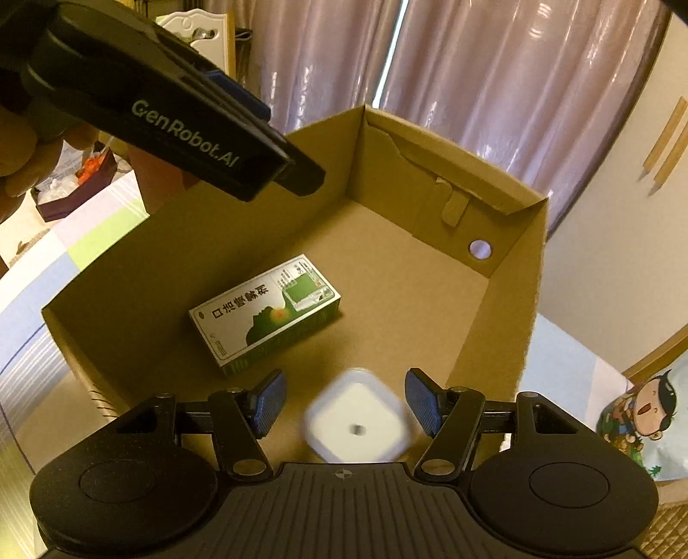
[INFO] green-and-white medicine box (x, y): (x=267, y=314)
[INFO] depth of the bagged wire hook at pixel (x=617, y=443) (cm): No bagged wire hook in this image.
